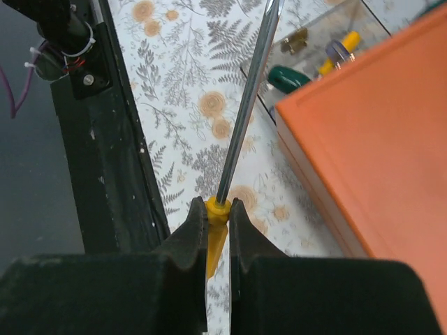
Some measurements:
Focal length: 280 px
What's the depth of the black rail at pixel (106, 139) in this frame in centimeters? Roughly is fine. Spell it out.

Forty-three centimetres.

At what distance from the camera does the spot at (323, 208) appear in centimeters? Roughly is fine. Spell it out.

Twenty-eight centimetres.

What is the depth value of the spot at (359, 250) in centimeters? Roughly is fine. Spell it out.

Twenty-two centimetres.

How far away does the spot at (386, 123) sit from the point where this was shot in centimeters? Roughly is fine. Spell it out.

Twenty-one centimetres.

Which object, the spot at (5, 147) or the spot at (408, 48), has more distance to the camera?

The spot at (5, 147).

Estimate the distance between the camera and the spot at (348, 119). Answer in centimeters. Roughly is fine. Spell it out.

Twenty-one centimetres.

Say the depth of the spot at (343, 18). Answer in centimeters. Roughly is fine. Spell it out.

Thirty-eight centimetres.

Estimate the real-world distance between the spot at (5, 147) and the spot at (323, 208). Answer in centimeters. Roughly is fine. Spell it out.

Fifty-two centimetres.

